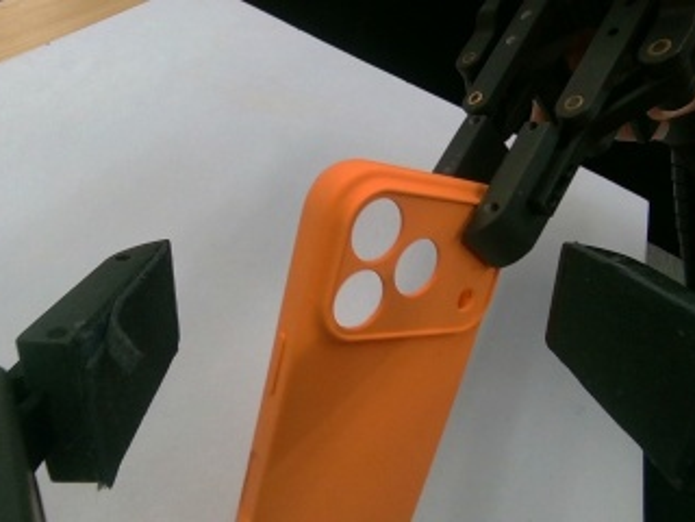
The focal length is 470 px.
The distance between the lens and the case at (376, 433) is 14.9 cm.
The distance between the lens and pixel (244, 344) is 25.0 cm.
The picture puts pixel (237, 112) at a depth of 36.9 cm.
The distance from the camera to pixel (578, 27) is 17.0 cm.
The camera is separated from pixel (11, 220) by 25.3 cm.
